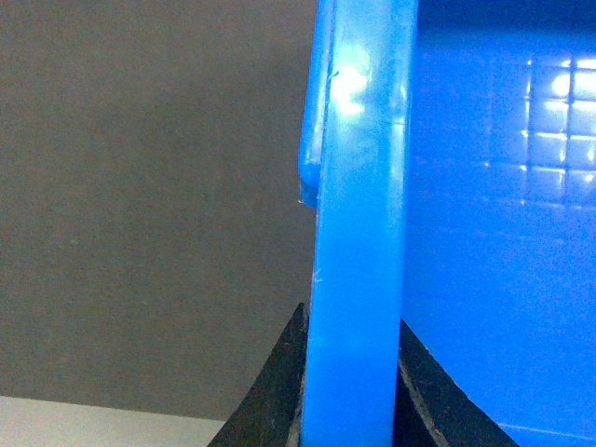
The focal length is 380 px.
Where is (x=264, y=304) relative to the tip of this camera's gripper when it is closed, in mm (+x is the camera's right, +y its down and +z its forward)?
(-42, 33, 191)

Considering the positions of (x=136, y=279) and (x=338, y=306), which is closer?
(x=338, y=306)

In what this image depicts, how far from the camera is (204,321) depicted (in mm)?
292

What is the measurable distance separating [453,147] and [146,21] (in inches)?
12.72

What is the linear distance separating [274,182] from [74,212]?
6.92 inches

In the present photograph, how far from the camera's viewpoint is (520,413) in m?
0.22

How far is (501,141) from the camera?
9.43 inches

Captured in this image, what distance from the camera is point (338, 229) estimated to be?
0.07 metres

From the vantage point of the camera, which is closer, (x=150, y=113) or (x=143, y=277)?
(x=143, y=277)

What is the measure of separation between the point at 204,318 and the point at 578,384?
0.809ft

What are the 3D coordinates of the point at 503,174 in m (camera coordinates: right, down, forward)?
(0.124, -0.037, 0.237)

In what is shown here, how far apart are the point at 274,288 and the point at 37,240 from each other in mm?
210

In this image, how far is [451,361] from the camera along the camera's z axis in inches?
8.83

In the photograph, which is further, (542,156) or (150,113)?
(150,113)

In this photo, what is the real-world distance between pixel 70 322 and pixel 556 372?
1.127 ft

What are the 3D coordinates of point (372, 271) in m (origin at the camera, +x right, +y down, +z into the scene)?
(0.012, 0.007, 0.068)

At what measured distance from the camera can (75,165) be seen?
0.34 metres

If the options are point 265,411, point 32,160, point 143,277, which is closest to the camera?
point 265,411

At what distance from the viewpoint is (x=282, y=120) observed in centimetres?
33.0

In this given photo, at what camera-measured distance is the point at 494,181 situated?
23.7 cm

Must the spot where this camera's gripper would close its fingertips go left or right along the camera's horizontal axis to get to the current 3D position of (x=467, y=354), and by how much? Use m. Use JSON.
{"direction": "right", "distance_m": 0.086}

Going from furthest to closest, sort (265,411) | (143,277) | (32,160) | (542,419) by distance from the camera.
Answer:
(32,160) → (143,277) → (542,419) → (265,411)

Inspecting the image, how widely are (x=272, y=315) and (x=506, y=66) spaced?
0.23 metres

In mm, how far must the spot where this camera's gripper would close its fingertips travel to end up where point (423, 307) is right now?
138

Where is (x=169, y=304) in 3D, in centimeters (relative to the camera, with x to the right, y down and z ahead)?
(-10.9, 5.7, 29.8)

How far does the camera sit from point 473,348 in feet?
0.73

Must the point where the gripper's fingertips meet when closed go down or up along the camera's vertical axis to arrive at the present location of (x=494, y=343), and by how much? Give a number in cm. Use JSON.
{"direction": "down", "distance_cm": 4.3}
